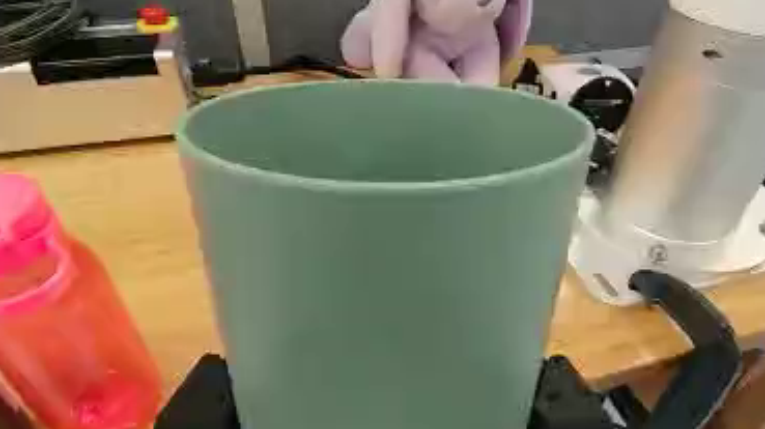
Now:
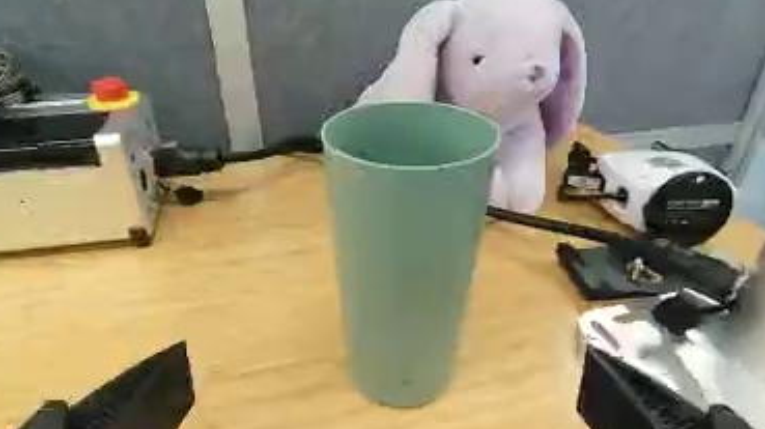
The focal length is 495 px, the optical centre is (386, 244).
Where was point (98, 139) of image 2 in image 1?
[156, 55]
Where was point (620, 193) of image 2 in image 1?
[552, 95]
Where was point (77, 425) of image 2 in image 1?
moved
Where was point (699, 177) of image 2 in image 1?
[607, 81]
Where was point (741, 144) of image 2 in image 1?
hidden
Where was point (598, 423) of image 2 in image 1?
moved
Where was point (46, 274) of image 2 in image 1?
[123, 159]
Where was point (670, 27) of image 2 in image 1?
out of view
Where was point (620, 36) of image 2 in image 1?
out of view
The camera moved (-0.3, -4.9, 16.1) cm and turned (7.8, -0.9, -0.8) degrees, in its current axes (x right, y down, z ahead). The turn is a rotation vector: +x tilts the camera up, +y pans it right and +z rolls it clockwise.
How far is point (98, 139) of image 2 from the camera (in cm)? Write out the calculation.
In image 1: (156, 55)
Lens distortion: small
With the camera's turn undone = (156, 55) rotated by (-7.8, 0.9, 0.8) degrees = (177, 127)
Shift in x = 177 - 98 = 79 px
Pixels from centre = 177 - 386 = -209 px
Depth = (focal length * move right - pixels from centre * move ahead) / shift = (495 * (-0.3) - (-209) * 16.1) / 79 = (-148.5 - (-3364.9)) / 79 = 3216.4 / 79 = 40.7 cm
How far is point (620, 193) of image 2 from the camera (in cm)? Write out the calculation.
In image 1: (552, 95)
Lens distortion: small
With the camera's turn undone = (552, 95) rotated by (-7.8, 0.9, 0.8) degrees = (557, 168)
Shift in x = 557 - 620 = -63 px
Pixels from centre = 557 - 386 = 171 px
Depth = (focal length * move right - pixels from centre * move ahead) / shift = (495 * (-0.3) - 171 * 16.1) / (-63) = (-148.5 - 2753.1) / (-63) = -2901.6 / (-63) = 46.1 cm
